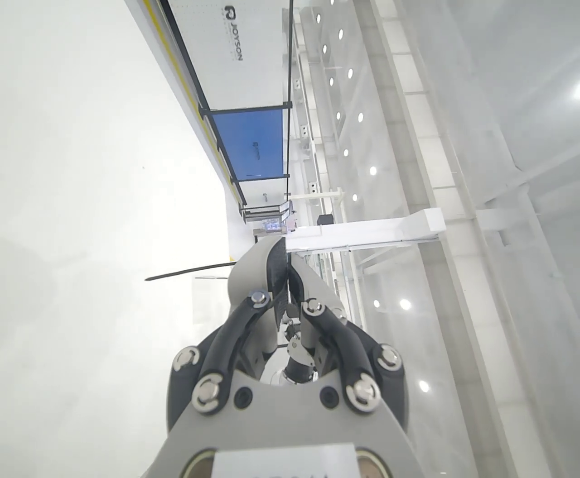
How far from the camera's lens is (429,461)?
3.227 metres

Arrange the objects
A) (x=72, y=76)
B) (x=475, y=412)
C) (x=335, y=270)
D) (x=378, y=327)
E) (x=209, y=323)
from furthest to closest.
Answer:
1. (x=335, y=270)
2. (x=378, y=327)
3. (x=475, y=412)
4. (x=209, y=323)
5. (x=72, y=76)

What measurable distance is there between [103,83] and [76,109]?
0.194 ft

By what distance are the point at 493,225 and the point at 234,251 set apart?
11.069 ft

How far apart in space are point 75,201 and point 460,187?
382.5 cm

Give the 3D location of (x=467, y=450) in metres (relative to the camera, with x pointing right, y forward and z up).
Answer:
(2.477, 2.659, -2.737)

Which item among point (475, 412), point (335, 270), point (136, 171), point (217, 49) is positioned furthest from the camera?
point (335, 270)

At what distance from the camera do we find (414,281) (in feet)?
11.582

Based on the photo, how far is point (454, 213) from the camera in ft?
9.151

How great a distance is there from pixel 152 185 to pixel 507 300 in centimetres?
356.0

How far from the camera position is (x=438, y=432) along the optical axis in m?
3.091

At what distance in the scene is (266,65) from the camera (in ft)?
5.439

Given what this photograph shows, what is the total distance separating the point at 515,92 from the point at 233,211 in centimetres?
366.3

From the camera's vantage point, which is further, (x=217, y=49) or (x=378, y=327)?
(x=378, y=327)

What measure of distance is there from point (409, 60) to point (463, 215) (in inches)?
114.23

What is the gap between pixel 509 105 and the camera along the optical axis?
222.2 centimetres

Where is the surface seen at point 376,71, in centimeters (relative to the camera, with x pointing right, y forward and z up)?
(172.0, 392.3, 352.4)

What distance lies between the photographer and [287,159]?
9.223 ft

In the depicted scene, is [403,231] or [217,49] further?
[403,231]

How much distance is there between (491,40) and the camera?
7.491 ft

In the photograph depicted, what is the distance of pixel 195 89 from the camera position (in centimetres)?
190.2

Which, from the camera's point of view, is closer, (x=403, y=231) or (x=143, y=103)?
(x=143, y=103)

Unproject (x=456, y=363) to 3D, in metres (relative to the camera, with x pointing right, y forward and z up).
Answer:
(2.414, 2.877, -1.591)
